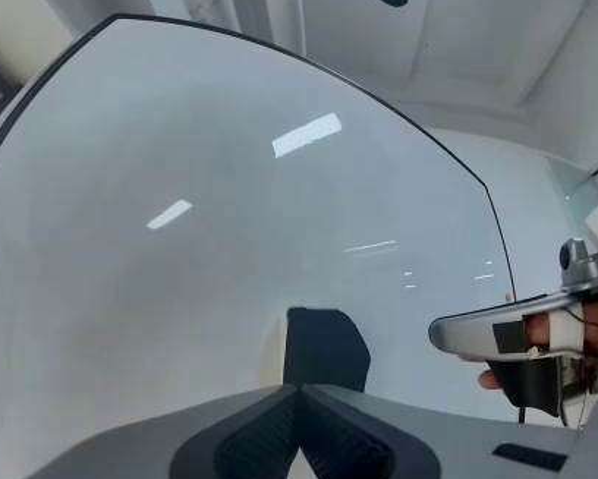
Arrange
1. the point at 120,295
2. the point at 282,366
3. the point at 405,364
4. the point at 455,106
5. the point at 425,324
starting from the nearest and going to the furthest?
1. the point at 120,295
2. the point at 282,366
3. the point at 405,364
4. the point at 425,324
5. the point at 455,106

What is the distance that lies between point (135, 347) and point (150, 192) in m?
0.14

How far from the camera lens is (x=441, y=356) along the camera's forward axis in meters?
0.28

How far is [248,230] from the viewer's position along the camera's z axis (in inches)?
8.39

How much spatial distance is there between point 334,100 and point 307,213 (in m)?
0.27

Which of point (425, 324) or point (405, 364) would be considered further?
point (425, 324)

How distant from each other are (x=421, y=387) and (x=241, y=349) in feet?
0.83

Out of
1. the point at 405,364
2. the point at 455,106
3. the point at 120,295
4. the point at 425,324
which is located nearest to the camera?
the point at 120,295

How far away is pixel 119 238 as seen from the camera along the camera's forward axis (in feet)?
0.52

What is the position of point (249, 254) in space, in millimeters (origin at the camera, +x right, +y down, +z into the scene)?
(-46, 13, 205)

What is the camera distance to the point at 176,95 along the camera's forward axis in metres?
0.24

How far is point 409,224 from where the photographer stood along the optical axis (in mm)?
343

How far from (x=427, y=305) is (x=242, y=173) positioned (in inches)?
12.30

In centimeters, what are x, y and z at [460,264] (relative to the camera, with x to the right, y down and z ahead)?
(33.6, 4.2, 39.5)

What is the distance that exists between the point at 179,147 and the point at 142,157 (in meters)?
0.04

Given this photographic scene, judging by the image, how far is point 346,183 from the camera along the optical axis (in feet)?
1.00

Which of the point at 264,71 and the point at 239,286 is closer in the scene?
the point at 239,286

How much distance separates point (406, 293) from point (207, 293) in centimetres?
25.4

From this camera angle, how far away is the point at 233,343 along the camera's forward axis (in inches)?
6.60

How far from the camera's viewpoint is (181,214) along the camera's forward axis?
190 mm

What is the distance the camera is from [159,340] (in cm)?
14.4

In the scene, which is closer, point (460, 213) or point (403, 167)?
point (403, 167)

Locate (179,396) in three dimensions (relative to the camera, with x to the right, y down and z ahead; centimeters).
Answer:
(-9.5, 11.8, 13.3)
